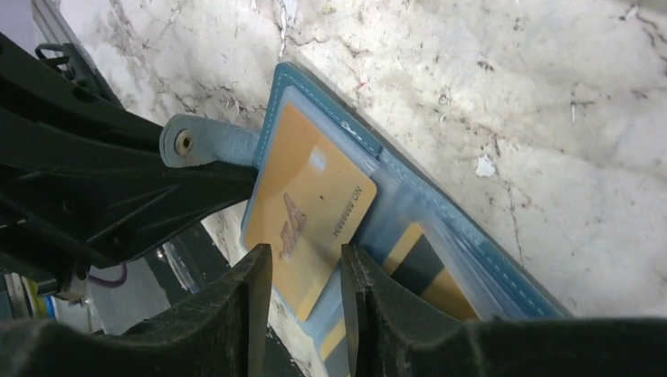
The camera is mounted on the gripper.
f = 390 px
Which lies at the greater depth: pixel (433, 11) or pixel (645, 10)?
pixel (433, 11)
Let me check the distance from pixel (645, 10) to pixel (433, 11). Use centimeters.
5.0 cm
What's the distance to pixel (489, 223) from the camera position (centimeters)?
11.2 cm
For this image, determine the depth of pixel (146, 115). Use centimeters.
30.4 cm
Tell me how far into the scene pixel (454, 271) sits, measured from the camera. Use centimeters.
11.9 cm
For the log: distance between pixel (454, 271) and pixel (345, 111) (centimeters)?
6.7 cm
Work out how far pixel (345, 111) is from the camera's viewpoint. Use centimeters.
14.3 cm
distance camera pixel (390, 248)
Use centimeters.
13.5 cm
